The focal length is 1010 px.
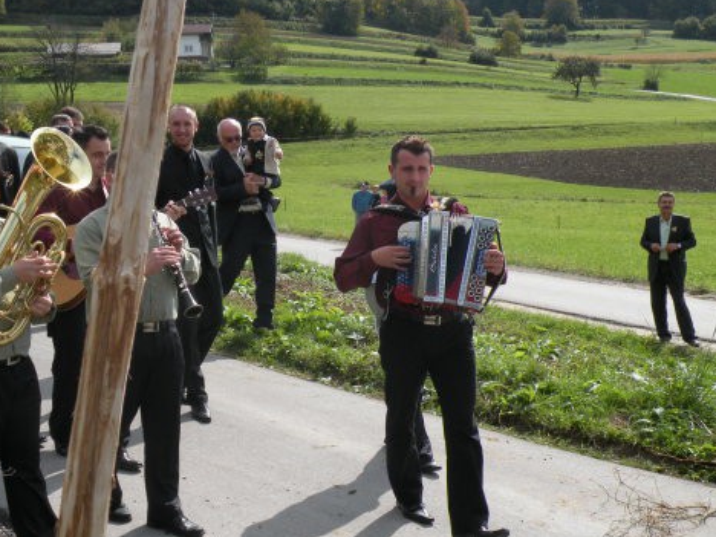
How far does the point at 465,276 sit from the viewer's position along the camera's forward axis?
18.6 ft

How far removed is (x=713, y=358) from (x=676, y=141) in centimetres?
4530

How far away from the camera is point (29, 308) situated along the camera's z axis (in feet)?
17.4

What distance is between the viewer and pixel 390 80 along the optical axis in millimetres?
79376

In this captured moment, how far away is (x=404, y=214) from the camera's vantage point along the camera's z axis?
5971mm

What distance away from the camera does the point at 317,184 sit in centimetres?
3764

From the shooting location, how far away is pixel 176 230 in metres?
6.37

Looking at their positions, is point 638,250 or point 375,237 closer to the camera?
point 375,237

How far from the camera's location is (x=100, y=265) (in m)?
3.63

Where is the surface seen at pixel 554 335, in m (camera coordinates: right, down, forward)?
(2.19, 0.75, 11.34)

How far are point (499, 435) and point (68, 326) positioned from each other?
3.41 metres

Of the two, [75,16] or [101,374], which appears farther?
[75,16]

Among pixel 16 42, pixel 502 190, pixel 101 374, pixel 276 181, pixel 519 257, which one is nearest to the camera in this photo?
pixel 101 374

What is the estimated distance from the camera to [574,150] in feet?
161

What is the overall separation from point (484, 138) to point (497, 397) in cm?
4674

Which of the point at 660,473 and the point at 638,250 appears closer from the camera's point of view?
the point at 660,473

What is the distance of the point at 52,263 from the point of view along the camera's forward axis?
5.18m

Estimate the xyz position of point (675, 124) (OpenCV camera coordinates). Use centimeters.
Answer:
(1842, -835, 5967)

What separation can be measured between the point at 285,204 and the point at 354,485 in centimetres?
2336

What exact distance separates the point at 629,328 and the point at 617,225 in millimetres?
13896

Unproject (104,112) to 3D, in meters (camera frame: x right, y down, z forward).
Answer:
(-10.33, -6.37, 40.90)

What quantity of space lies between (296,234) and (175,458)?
1653 centimetres

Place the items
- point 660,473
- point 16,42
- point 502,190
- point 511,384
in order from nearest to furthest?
point 660,473 < point 511,384 < point 502,190 < point 16,42
